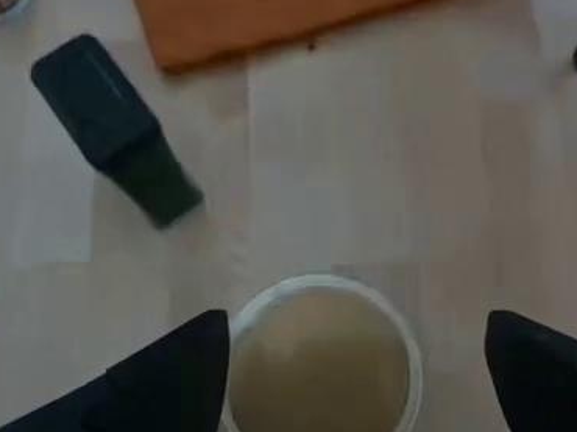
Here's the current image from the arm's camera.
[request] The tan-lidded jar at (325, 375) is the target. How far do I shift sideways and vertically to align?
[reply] left by 0.3 inches and down by 1.1 inches
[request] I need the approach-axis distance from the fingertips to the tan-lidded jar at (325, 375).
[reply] 0.9 inches
